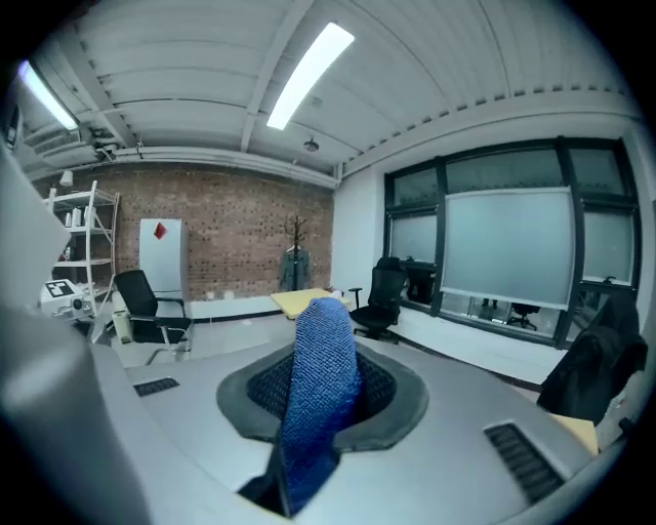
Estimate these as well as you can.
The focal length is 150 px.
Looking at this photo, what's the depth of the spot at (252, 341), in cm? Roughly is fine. 181 centimetres.
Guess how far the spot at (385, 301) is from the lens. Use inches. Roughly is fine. 76 inches.
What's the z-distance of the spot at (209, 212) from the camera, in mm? 2035 millimetres.
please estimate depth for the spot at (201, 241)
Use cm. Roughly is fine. 201 centimetres.
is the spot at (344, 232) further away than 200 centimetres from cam Yes.
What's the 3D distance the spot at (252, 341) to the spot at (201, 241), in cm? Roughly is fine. 168 centimetres.
